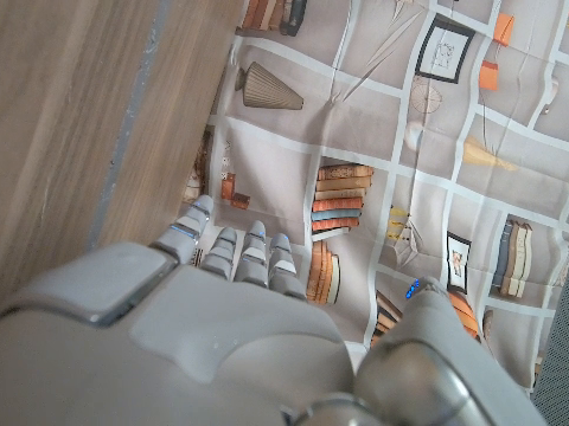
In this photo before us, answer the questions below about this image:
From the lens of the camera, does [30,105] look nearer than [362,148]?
Yes

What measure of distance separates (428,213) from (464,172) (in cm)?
12.0

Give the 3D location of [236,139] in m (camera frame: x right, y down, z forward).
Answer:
(-0.090, -0.127, 0.495)

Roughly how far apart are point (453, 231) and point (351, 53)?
1.307 feet

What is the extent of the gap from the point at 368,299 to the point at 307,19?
529mm

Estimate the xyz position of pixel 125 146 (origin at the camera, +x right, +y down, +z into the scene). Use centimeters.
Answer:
(-14.4, -5.5, 23.7)

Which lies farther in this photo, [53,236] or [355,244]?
[355,244]

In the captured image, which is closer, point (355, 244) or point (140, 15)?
point (140, 15)

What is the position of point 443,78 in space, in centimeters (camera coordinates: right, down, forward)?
(33.3, -25.9, 56.9)

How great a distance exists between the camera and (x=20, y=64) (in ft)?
0.407

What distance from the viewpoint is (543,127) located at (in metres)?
0.598

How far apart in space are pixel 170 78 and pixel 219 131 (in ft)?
0.664

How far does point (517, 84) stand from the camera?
58.4 centimetres

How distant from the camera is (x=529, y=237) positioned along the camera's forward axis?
608mm

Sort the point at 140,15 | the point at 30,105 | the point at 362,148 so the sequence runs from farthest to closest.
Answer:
1. the point at 362,148
2. the point at 140,15
3. the point at 30,105

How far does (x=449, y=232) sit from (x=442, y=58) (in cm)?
33.7

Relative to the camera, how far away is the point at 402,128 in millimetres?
537

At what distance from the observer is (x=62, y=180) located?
17.1 centimetres

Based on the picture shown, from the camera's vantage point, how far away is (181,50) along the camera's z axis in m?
0.295

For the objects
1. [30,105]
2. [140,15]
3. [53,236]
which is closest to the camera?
[30,105]

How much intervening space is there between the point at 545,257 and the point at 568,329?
0.684 meters

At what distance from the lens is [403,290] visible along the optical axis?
55.6 cm

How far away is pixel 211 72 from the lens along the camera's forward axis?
1.417ft
